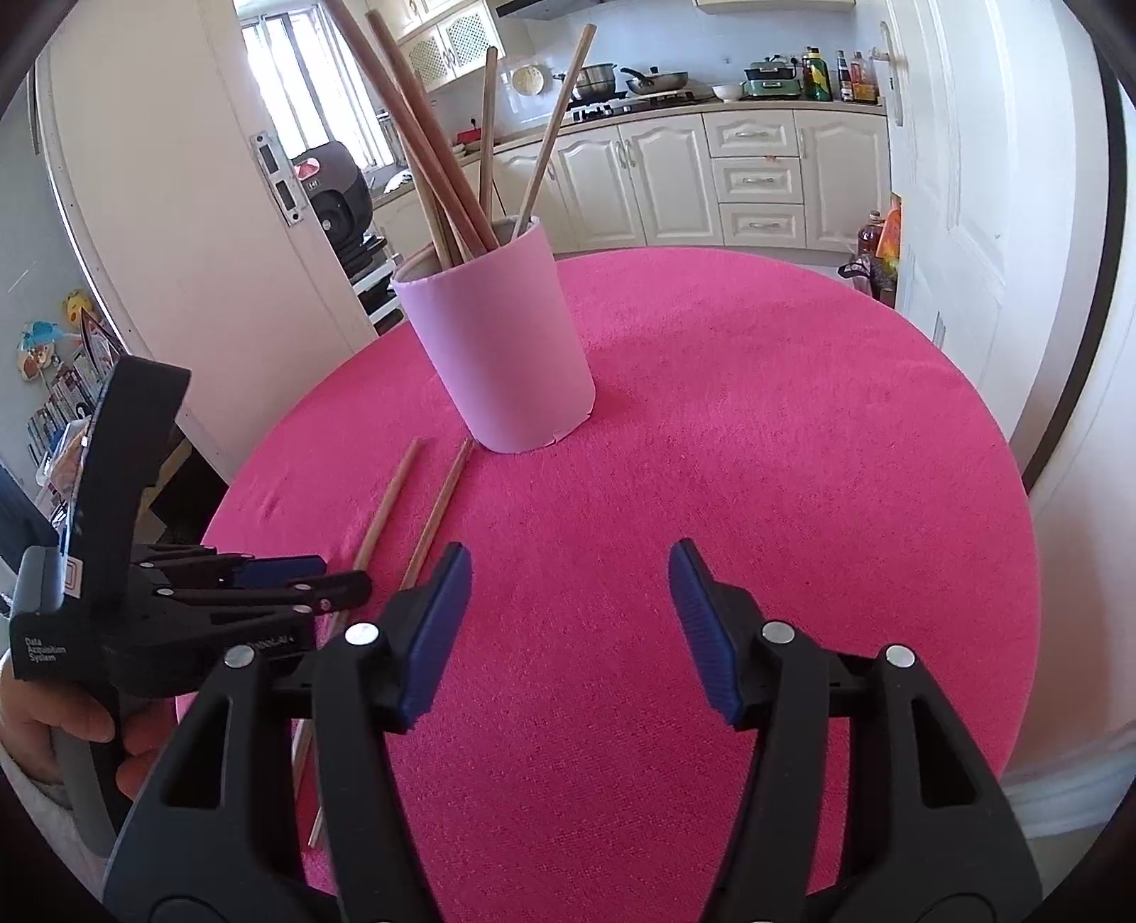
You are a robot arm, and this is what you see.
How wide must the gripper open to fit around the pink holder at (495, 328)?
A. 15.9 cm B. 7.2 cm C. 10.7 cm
B
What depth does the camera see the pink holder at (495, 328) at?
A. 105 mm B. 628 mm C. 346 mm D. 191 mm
D
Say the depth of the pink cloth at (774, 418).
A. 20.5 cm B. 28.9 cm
A
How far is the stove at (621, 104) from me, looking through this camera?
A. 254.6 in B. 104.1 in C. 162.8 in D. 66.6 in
D
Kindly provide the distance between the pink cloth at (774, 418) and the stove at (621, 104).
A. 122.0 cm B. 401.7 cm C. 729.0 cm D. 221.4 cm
D
